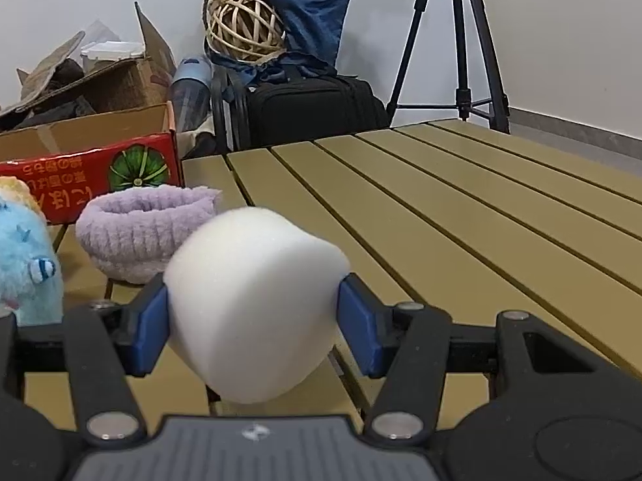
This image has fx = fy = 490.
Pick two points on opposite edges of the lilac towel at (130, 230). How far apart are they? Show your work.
True span ≈ 7.5 cm
Opposite edges: (97, 266), (173, 185)
Span in the image = √((173 − 97)² + (266 − 185)²) = 111 px
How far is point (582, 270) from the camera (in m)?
0.242
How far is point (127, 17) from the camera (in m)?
1.126
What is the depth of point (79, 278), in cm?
33.1
